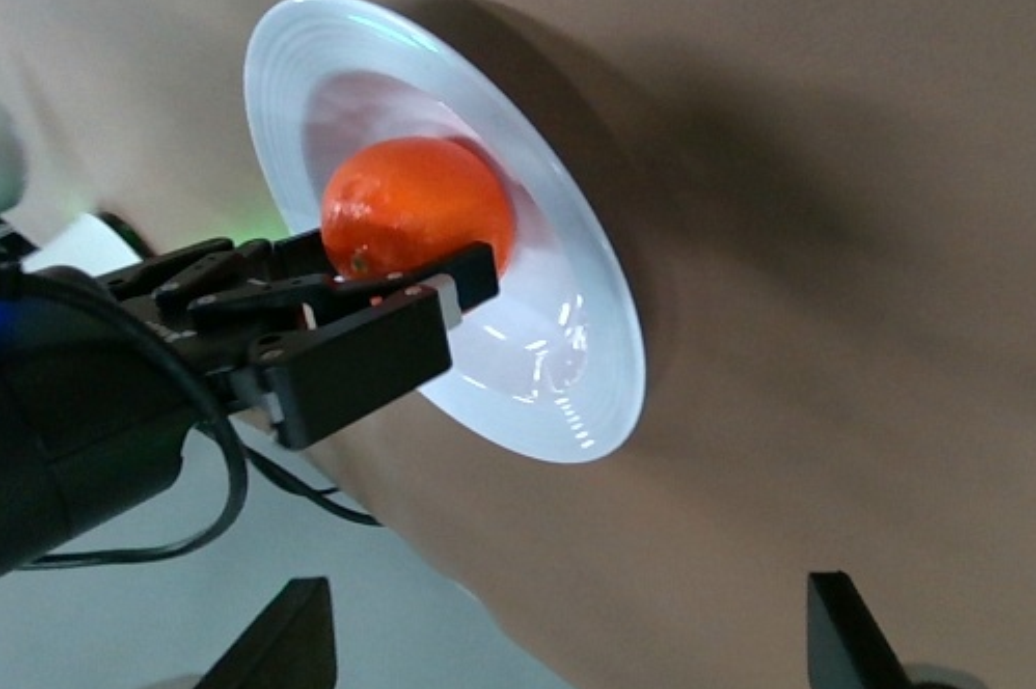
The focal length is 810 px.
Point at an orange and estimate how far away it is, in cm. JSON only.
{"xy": [405, 202], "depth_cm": 28.3}
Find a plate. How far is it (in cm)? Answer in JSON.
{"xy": [341, 73], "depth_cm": 30.5}
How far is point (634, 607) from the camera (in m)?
0.498
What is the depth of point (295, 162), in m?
0.364
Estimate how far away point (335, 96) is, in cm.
32.1
